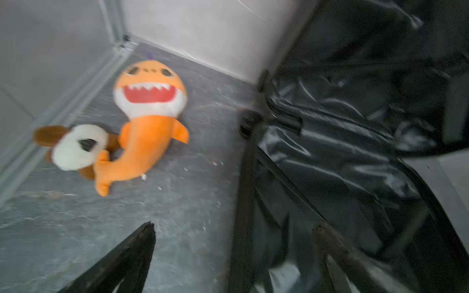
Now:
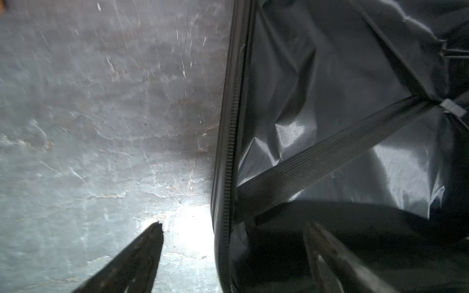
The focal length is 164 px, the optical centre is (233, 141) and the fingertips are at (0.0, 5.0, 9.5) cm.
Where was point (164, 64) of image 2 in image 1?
[191, 222]
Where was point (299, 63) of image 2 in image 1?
[281, 220]
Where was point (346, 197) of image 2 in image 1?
out of view
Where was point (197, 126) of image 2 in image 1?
[210, 273]
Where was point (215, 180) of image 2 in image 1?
out of view
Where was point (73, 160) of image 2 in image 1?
out of view
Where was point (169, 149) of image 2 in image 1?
out of view
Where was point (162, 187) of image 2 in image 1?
out of view
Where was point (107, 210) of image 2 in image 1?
out of view
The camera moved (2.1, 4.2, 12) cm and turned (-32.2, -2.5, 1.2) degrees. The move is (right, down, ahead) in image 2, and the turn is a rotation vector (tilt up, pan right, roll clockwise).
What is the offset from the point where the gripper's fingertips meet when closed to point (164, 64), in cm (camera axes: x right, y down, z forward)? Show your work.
In image 1: (191, 222)
Lens distortion: small, but non-square pixels can throw off triangulation
Depth by eye ≈ 18.2 cm
Right of the camera ≈ -7.8 cm
Down from the camera ≈ -8.0 cm
From the fingertips = (right, down, depth) - fingertips = (-7.8, -8.0, 18.2) - (0.0, 5.0, 9.5) = (-7.8, -13.0, 8.7) cm
Between the fingers? no
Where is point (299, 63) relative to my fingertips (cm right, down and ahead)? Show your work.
In image 1: (281, 220)
Lens distortion: small, but non-square pixels can throw off triangulation
Depth by eye ≈ 21.1 cm
Right of the camera ≈ 8.5 cm
Down from the camera ≈ -9.4 cm
From the fingertips = (right, down, depth) - fingertips = (8.5, -9.4, 21.1) - (0.0, 5.0, 9.5) = (8.5, -14.4, 11.6) cm
Between the fingers? no
